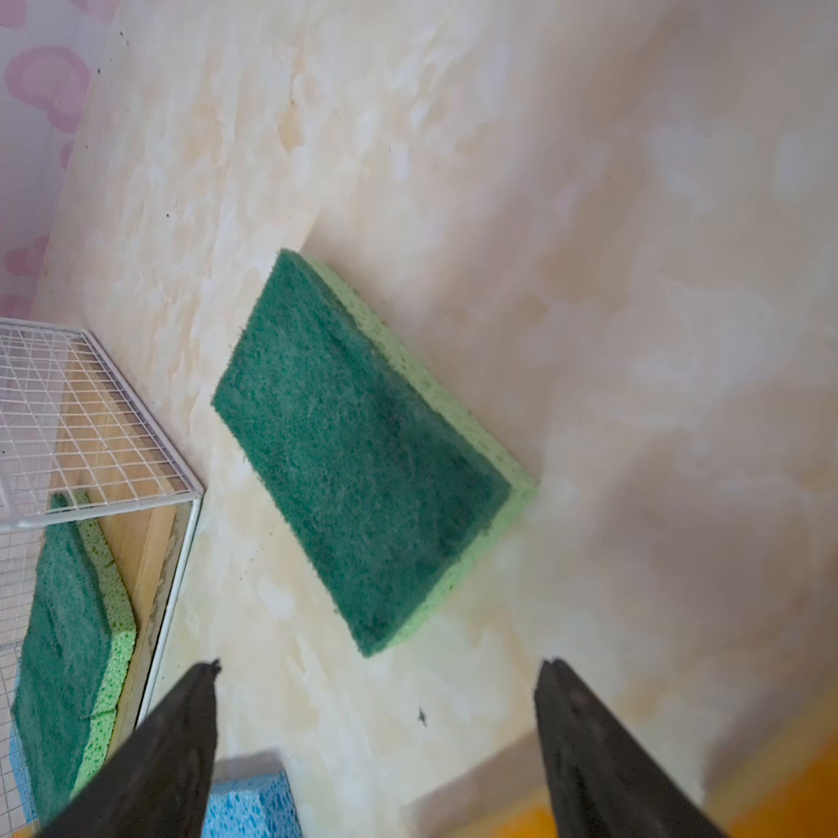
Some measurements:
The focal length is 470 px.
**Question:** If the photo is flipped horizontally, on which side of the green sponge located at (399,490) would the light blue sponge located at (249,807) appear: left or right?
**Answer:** right

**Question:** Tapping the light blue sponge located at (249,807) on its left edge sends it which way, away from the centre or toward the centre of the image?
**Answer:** toward the centre

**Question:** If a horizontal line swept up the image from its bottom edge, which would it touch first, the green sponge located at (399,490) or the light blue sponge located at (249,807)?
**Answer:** the light blue sponge

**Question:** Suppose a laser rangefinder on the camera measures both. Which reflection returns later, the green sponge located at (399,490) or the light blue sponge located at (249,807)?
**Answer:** the light blue sponge

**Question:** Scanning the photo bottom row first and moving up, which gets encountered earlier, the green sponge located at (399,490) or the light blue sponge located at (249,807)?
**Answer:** the light blue sponge

